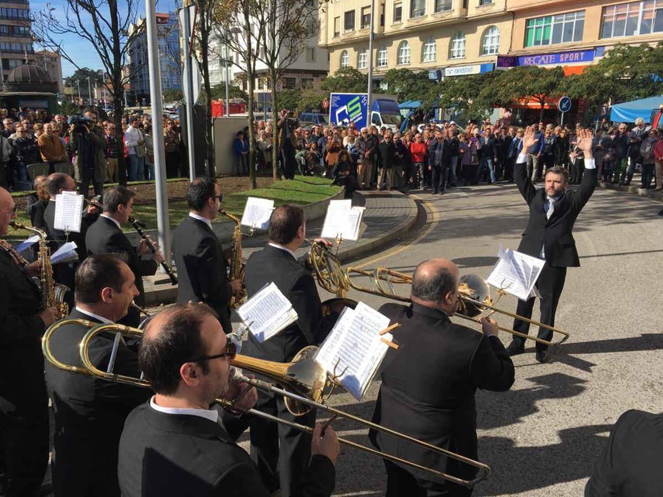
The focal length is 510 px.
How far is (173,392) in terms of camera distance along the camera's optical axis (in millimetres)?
1772

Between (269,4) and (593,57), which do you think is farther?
(593,57)

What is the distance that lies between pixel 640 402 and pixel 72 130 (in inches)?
431

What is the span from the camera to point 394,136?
16.7 meters

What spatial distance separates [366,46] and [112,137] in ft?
160

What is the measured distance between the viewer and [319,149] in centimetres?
1866

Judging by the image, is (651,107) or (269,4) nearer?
(269,4)

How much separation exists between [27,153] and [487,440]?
13325mm

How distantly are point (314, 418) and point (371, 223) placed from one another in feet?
28.7

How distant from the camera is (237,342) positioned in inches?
98.4

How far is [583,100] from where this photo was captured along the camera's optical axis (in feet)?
108

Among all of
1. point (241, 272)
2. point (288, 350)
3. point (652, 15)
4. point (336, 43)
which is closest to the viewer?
point (288, 350)

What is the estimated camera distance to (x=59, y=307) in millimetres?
4195

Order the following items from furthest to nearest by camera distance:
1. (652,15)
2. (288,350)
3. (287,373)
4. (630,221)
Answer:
(652,15) > (630,221) > (288,350) > (287,373)

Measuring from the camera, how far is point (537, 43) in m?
40.8

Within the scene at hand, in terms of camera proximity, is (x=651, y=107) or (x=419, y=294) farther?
(x=651, y=107)

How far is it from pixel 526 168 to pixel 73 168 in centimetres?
1036

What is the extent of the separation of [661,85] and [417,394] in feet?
86.0

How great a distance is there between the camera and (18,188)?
1364cm

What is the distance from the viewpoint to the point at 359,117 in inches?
1014

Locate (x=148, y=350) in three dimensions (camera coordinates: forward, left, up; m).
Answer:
(1.78, 0.64, -0.36)

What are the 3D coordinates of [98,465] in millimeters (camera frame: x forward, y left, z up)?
(2453, 1127, -1049)

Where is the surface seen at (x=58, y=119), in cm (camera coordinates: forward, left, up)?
(1458, 782, 372)
